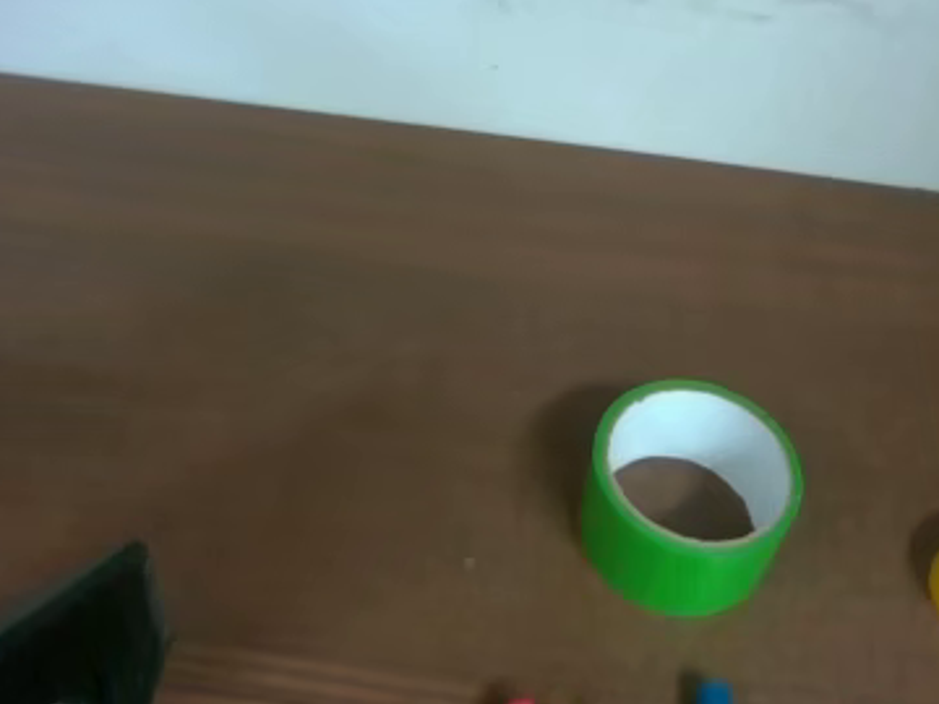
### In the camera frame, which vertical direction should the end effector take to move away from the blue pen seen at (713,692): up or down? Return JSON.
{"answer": "up"}

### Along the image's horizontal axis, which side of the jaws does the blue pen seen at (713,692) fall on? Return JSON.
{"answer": "right"}

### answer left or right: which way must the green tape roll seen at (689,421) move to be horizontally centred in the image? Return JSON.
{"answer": "left"}

